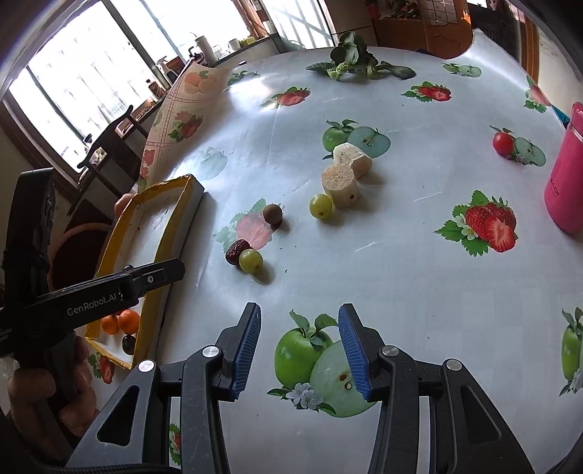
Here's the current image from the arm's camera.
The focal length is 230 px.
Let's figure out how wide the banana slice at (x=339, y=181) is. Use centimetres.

Looks like 3.3 cm.

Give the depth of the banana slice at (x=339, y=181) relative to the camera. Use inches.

I'd say 8.3 in.

